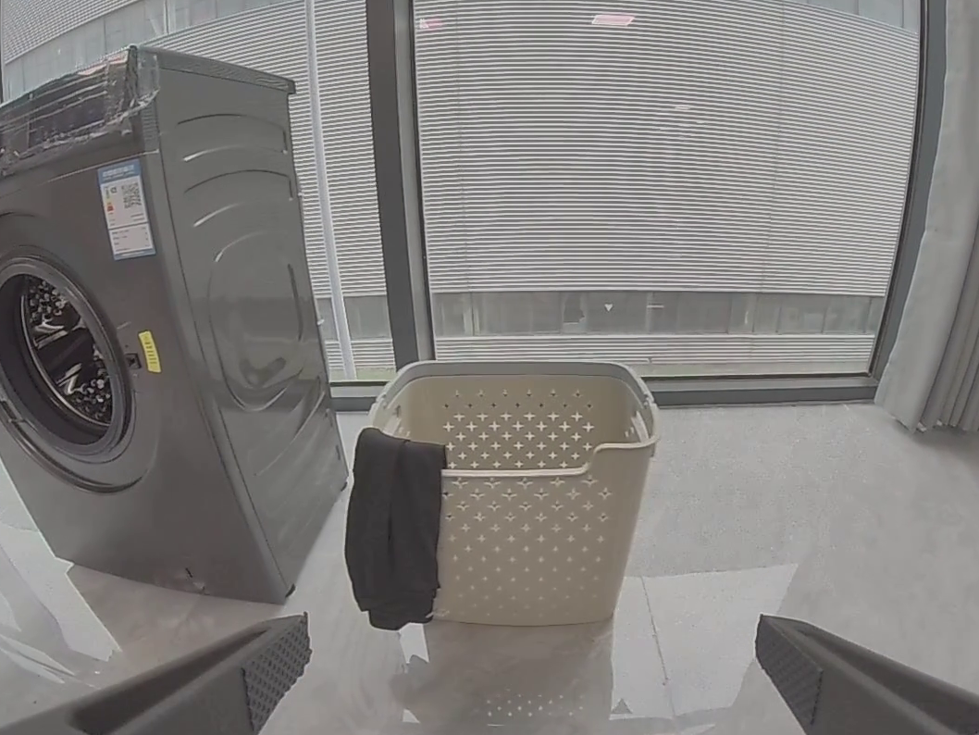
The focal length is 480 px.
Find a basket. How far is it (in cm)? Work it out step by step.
Location: (547, 447)
Edges: (511, 624), (513, 366)
Apparent span = √((513 − 511)² + (624 − 366)²) = 258 px
Real span ≈ 40.9 cm
Depth = focal length × real span / apparent span = 480 × 40.9 / 258 = 76.1 cm
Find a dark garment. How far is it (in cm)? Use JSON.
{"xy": [392, 511], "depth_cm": 55.5}
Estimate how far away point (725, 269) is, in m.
1.280
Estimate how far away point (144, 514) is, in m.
0.636
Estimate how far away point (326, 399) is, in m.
0.928
